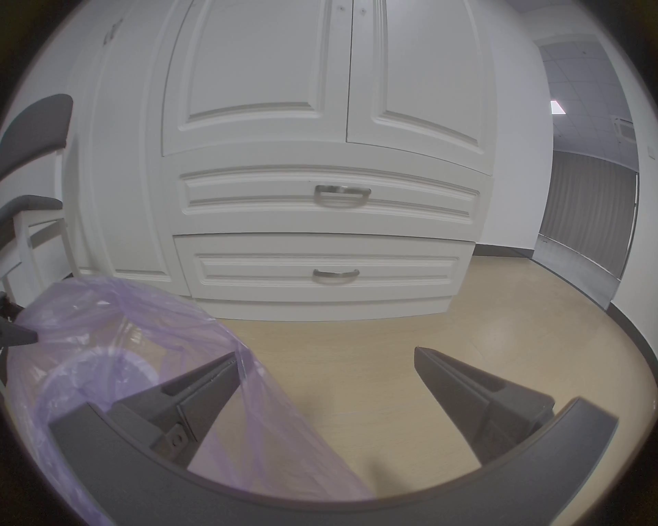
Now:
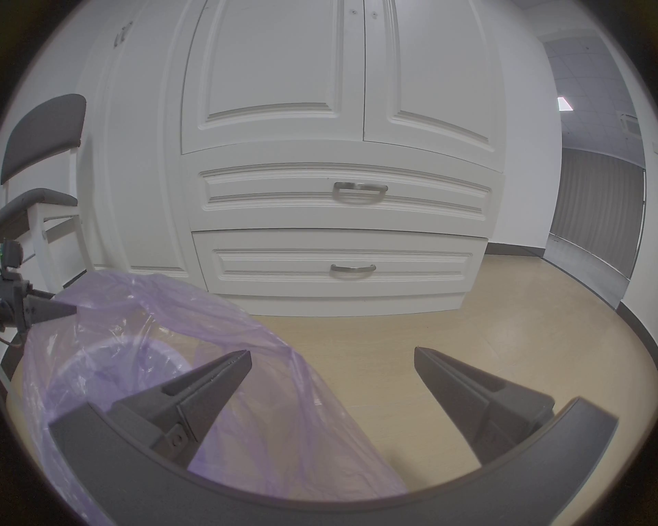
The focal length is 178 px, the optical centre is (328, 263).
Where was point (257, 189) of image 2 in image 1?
[237, 192]
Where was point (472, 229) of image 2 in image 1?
[459, 232]
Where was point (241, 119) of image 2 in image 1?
[222, 120]
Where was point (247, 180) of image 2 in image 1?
[227, 183]
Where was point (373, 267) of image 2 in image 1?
[357, 272]
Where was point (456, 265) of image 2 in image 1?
[442, 268]
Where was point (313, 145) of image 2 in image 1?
[294, 146]
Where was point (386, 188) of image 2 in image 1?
[369, 191]
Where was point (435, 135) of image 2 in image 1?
[422, 137]
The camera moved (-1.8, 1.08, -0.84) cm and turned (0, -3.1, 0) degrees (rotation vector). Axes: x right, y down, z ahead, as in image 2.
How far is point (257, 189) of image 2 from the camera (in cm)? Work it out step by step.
Same point in image 1: (237, 192)
Lens distortion: too large to triangulate
Estimated depth ≈ 33.1 cm
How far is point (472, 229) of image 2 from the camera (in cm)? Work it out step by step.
Same point in image 1: (459, 232)
Lens distortion: too large to triangulate
Estimated depth ≈ 37.8 cm
